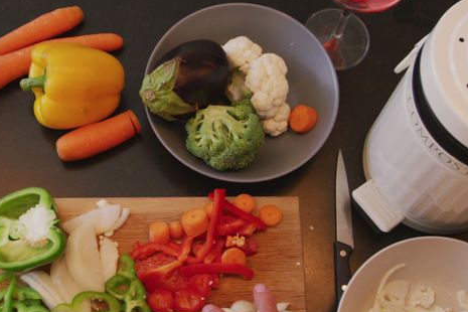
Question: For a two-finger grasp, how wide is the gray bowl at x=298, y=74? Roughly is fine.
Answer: approx. 201 millimetres

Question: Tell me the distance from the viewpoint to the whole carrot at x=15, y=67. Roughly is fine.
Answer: approx. 868 millimetres

